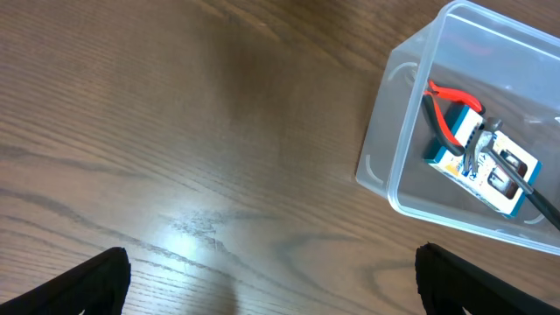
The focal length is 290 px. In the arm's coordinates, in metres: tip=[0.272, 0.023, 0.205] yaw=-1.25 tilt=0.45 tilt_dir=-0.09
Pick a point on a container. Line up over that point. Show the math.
Container: pixel (485, 55)
Going straight down, the gripper lands at: (243, 180)
Error right in the picture ~ 0.250 m
Error up in the picture ~ 0.135 m
Picture right, in the arm's axes = (cos(yaw), sin(yaw)) = (cos(-1.25), sin(-1.25)) = (0.315, -0.949)
Picture up, in the arm's axes = (-sin(yaw), cos(yaw)) = (0.949, 0.315)
Move = error right * picture right + error up * picture up = 0.250 * (0.315, -0.949) + 0.135 * (0.949, 0.315) = (0.207, -0.195) m
Target = tip + move = (0.272, 0.023) + (0.207, -0.195) = (0.479, -0.172) m
Length of the move = sqrt(0.207**2 + (-0.195)**2) = 0.284 m
Lined up to begin with (within 0.02 m)? 0.284 >= 0.02, so no
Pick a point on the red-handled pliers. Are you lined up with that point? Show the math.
Red-handled pliers: pixel (456, 95)
Going straight down, the gripper lands at: (243, 180)
Error right in the picture ~ 0.248 m
Error up in the picture ~ 0.098 m
Picture right, in the arm's axes = (cos(yaw), sin(yaw)) = (cos(-1.25), sin(-1.25)) = (0.315, -0.949)
Picture up, in the arm's axes = (-sin(yaw), cos(yaw)) = (0.949, 0.315)
Move = error right * picture right + error up * picture up = 0.248 * (0.315, -0.949) + 0.098 * (0.949, 0.315) = (0.171, -0.204) m
Target = tip + move = (0.272, 0.023) + (0.171, -0.204) = (0.443, -0.181) m
Length of the move = sqrt(0.171**2 + (-0.204)**2) = 0.266 m
Lined up (within 0.02 m)? 0.266 >= 0.02, so no
